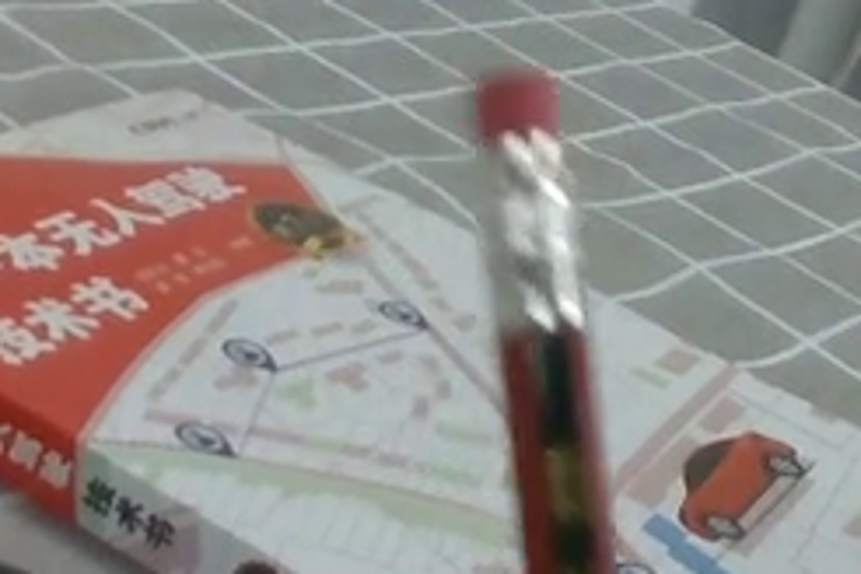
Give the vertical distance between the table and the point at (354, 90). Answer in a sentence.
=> It's 0.0 inches up.
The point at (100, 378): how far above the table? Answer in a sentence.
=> It's 0.6 inches up.
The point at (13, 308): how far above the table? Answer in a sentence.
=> It's 0.6 inches up.
